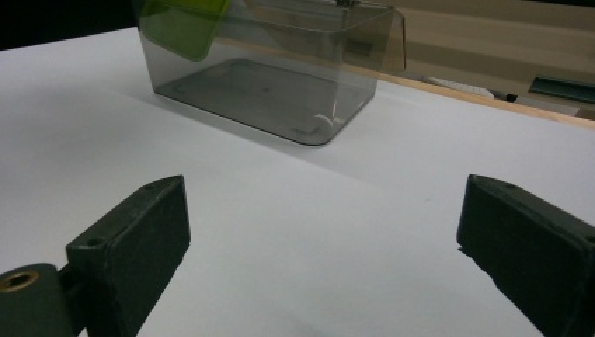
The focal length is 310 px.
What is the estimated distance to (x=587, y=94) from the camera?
1.089 meters

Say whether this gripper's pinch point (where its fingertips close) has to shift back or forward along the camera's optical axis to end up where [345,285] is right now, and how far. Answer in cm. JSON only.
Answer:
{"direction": "forward", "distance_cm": 5.1}

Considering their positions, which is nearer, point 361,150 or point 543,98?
point 361,150

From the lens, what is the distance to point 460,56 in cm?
124.0

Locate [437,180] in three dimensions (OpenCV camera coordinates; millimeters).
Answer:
(113, 9, 244)

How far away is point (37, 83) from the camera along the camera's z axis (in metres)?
0.351

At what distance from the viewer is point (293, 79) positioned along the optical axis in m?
0.241

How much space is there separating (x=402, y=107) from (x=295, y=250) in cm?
24.3

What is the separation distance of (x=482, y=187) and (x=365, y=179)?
0.499ft

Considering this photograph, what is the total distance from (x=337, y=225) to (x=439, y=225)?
0.070 meters

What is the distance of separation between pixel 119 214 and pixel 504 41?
1431mm

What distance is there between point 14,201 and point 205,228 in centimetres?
13.0

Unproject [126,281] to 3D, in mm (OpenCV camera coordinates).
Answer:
(-37, 24, 66)

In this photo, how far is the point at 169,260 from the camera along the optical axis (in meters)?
0.084

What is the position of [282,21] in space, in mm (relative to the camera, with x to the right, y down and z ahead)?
(-18, -196, 403)

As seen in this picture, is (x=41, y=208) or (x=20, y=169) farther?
(x=20, y=169)

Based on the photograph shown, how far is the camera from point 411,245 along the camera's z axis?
18.8 centimetres

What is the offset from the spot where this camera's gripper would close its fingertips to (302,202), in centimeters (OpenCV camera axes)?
(-0.5, 1.5, 10.2)

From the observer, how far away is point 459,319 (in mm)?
152

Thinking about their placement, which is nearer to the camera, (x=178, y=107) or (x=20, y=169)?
(x=20, y=169)

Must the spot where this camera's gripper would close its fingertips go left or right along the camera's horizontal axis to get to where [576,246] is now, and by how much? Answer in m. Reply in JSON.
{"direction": "right", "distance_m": 0.048}

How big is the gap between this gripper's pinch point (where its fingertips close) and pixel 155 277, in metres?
0.060

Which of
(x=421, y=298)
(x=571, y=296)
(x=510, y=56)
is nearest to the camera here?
(x=571, y=296)

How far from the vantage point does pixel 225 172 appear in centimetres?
23.8

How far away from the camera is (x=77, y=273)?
0.060m

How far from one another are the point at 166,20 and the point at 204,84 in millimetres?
65

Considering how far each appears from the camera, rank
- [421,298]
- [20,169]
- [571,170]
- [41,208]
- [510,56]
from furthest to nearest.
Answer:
1. [510,56]
2. [571,170]
3. [20,169]
4. [41,208]
5. [421,298]
